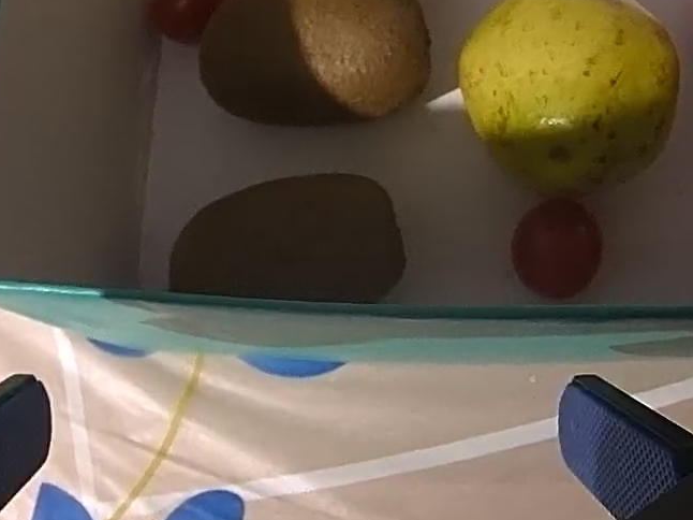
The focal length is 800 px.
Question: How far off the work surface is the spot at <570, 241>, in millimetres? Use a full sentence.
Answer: The spot at <570, 241> is 19 mm above the work surface.

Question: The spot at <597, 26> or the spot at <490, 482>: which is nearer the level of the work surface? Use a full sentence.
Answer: The one that's lower is the spot at <490, 482>.

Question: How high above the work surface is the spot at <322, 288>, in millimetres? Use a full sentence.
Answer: Measured up from the work surface, the spot at <322, 288> is at 33 mm.

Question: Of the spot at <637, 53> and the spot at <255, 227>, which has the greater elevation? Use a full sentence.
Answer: The one that's higher is the spot at <637, 53>.

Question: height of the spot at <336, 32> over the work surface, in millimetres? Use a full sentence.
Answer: The spot at <336, 32> is 38 mm above the work surface.

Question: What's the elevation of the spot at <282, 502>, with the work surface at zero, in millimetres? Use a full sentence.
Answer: The spot at <282, 502> is 0 mm above the work surface.

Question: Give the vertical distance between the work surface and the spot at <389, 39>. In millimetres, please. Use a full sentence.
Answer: Relative to the work surface, the height of the spot at <389, 39> is 35 mm.

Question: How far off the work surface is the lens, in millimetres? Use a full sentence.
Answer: The lens's height over the work surface is 237 mm.

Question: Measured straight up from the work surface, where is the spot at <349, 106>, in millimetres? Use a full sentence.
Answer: The spot at <349, 106> is 25 mm above the work surface.

